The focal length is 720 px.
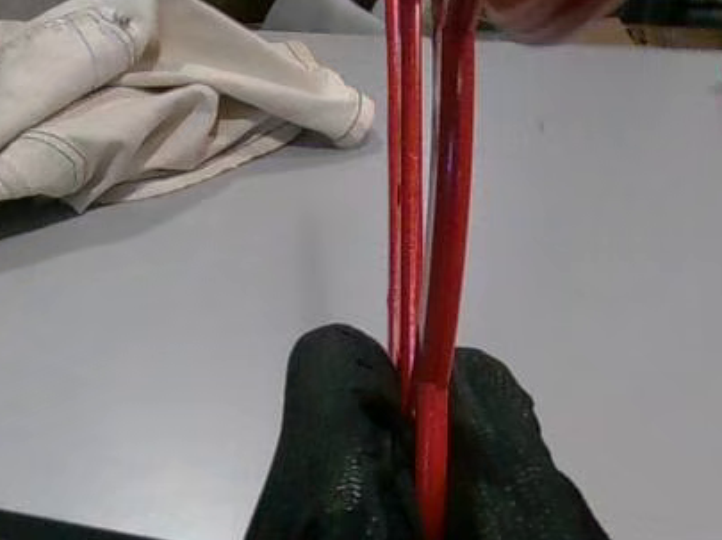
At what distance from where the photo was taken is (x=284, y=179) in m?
0.466

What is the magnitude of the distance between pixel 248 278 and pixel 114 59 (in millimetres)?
180

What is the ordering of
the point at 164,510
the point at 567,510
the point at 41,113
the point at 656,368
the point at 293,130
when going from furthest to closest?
the point at 293,130, the point at 41,113, the point at 656,368, the point at 164,510, the point at 567,510

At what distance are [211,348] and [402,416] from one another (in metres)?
0.244

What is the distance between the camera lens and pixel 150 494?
9.31 inches

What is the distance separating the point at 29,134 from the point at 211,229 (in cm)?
10.7

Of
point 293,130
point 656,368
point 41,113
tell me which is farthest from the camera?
point 293,130

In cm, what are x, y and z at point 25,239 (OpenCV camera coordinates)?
(-18.1, -1.6, 38.6)

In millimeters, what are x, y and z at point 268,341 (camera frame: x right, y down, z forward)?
(-41, 31, 312)

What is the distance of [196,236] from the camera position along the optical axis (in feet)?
1.300

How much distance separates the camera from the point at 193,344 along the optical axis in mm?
310

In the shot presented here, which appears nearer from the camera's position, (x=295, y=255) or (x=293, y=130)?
(x=295, y=255)

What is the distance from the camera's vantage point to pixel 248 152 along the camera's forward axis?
1.611 feet

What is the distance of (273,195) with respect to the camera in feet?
1.459

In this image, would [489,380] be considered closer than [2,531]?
Yes

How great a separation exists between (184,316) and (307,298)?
58 millimetres

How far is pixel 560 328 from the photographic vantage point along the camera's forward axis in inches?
12.81

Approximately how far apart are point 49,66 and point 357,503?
42.1 cm

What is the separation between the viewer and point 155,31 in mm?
467

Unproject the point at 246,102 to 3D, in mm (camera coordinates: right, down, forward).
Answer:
(-76, -110, 483)

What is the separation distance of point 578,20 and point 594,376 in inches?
10.10

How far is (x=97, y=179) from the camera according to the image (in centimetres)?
40.5
